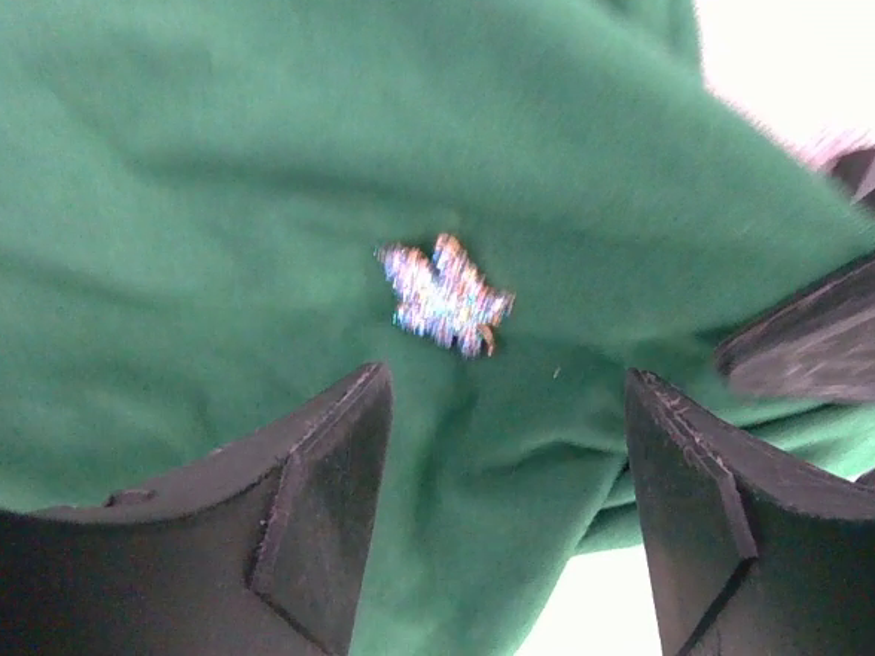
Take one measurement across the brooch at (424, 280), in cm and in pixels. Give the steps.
Physical size ≈ 4.3 cm
Opposite edges: (378, 260), (504, 317)
Apparent size = sqrt((504 - 378)^2 + (317 - 260)^2) = 138 px
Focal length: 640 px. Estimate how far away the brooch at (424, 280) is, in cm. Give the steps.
Depth = focal length * physical size / apparent size = 640 * 4.3 / 138 = 19.9 cm
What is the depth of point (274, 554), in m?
0.077
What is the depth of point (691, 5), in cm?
24.5
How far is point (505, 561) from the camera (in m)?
0.193
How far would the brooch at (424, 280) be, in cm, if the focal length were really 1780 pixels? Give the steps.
Depth = focal length * physical size / apparent size = 1780 * 4.3 / 138 = 55.5 cm
